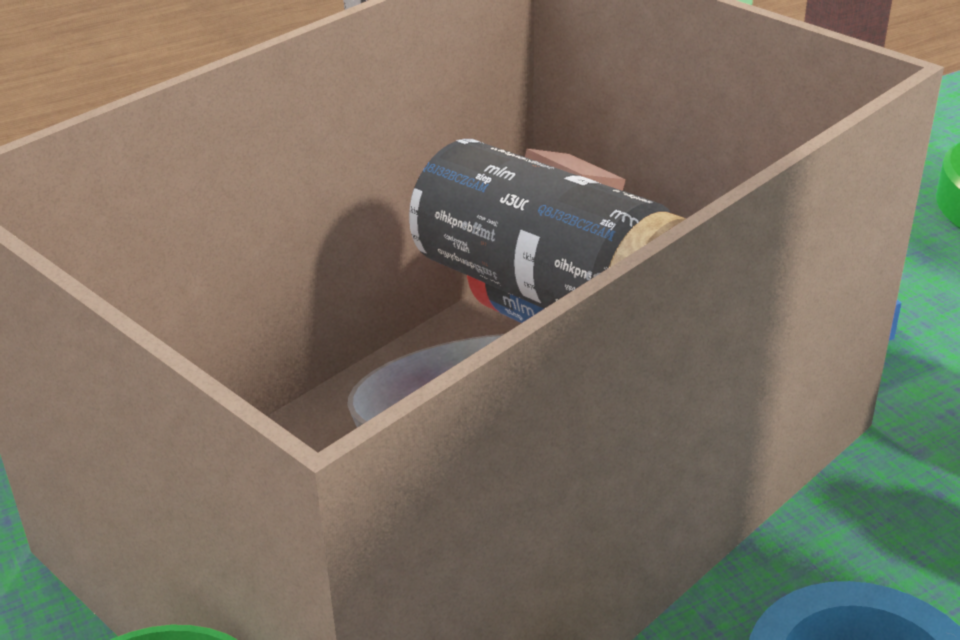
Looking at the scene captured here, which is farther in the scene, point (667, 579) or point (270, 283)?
point (270, 283)

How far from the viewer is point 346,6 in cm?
217.5

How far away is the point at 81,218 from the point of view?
613mm

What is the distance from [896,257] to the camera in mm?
672

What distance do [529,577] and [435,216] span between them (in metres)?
0.206

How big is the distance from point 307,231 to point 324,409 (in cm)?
10.8

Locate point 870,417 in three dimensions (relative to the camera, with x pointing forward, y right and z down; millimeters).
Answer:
(742, 218, 55)

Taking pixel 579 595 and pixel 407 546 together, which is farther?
pixel 579 595

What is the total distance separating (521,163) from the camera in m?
0.651

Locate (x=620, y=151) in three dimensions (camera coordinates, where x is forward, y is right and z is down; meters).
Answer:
(0.786, 0.083, -0.100)

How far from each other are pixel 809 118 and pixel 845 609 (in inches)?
9.66

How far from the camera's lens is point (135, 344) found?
0.460 m

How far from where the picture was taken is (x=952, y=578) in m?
0.655

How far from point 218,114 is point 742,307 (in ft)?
0.883

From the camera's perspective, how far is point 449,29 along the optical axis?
73.9 centimetres

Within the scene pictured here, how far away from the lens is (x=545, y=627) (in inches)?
21.94

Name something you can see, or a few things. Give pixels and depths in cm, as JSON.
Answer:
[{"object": "jar", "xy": [525, 221], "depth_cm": 62.3}]

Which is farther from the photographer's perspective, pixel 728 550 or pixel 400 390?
pixel 400 390
